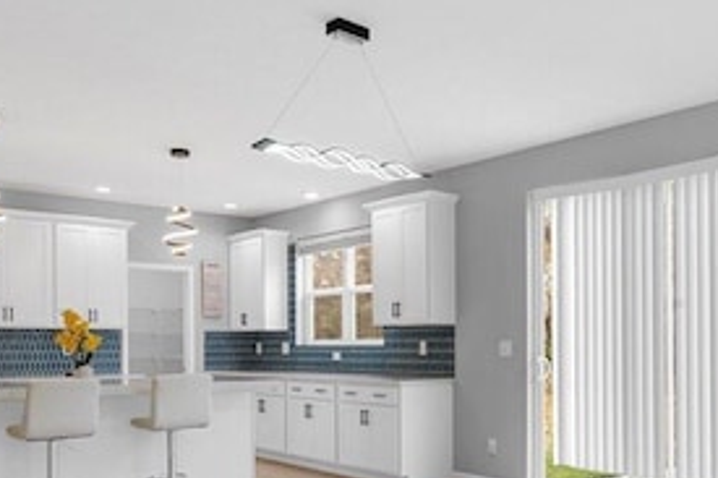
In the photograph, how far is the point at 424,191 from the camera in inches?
277

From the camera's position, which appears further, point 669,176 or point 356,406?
point 356,406

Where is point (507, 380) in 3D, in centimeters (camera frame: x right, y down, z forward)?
(119, 113, 630)

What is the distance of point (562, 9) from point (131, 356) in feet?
20.6

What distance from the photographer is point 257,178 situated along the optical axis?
7.55 metres

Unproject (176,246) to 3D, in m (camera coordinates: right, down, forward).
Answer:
(-1.37, 0.08, 6.18)

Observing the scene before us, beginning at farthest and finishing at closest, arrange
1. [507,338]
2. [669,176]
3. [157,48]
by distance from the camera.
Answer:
[507,338], [669,176], [157,48]

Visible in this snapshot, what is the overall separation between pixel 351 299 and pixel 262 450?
1.82 meters

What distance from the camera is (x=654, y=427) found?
521 centimetres

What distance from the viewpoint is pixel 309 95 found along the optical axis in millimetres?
5125

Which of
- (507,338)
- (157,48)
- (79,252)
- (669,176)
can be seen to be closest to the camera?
(157,48)

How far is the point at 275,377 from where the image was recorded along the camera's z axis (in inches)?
317

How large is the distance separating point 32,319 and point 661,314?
5553mm

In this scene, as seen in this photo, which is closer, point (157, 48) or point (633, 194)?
point (157, 48)

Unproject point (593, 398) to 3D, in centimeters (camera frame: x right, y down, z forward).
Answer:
(169, 115, 566)

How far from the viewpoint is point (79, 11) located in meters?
3.91

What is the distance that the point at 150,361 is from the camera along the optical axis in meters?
8.76

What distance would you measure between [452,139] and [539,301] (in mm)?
1390

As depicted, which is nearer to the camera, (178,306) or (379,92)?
(379,92)

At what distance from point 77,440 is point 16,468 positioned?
40 centimetres

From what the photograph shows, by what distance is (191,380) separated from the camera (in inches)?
205

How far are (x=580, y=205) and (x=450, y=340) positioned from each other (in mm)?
1745

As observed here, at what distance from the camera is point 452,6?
382 cm
